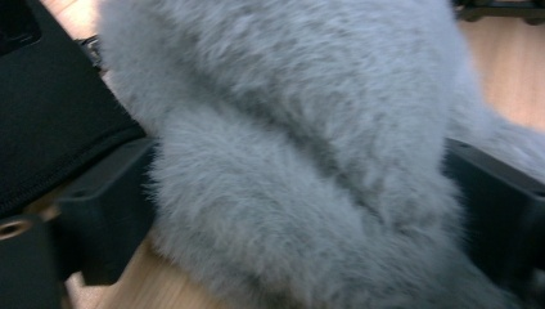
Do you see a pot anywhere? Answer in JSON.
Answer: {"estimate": false}
Estimate the real-world distance between the point at (351, 242) and the point at (145, 179). Measure in mm. Roughly is fine. Answer in JSON.
Answer: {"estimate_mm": 58}
What depth would a depth sensor at the camera report for the point at (280, 173), in mm? Roughly is fine. Answer in JSON.
Answer: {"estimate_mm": 78}
What's the z-distance of the fur at (302, 160) from the camera, in mm? Roughly is fine. Answer in JSON.
Answer: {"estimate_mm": 79}
